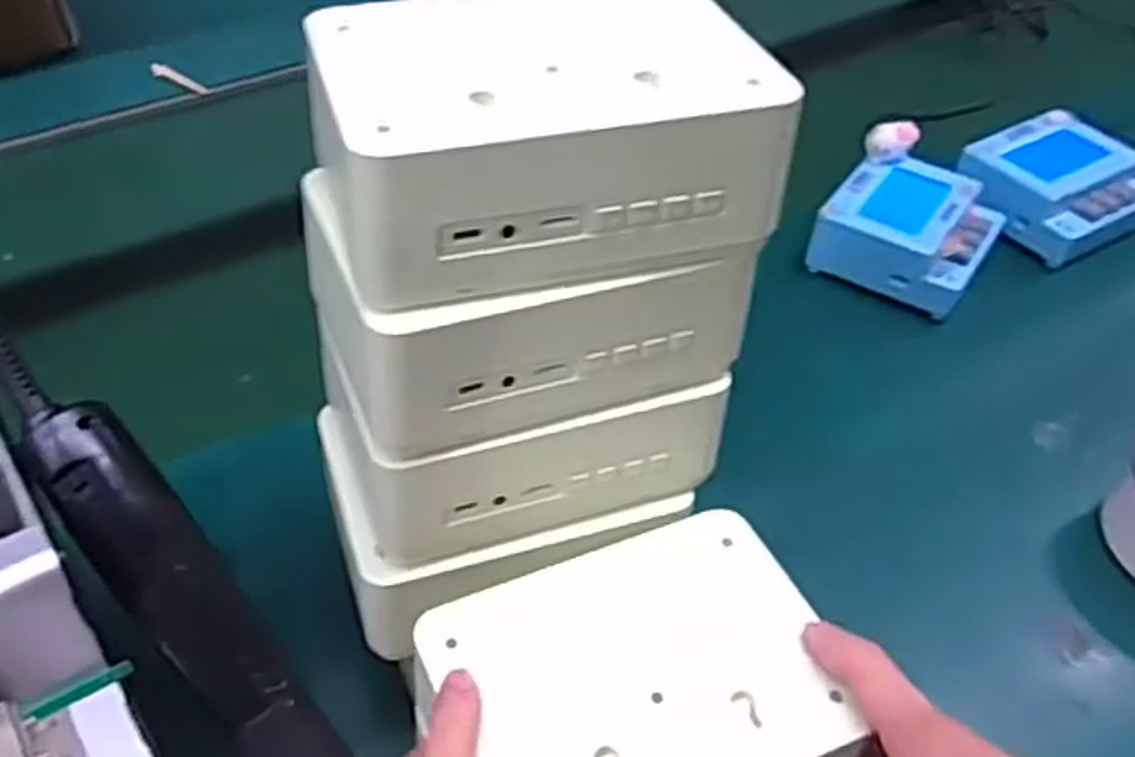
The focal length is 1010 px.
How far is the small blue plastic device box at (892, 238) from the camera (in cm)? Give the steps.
Opposite edges: (827, 200), (984, 262)
Real size ~ 11.4 cm
Size in pixels = sqrt((984 - 827)**2 + (262 - 200)**2) = 169 px
Distance = focal length * real size / size in pixels = 1010 * 11.4 / 169 = 68.1 cm
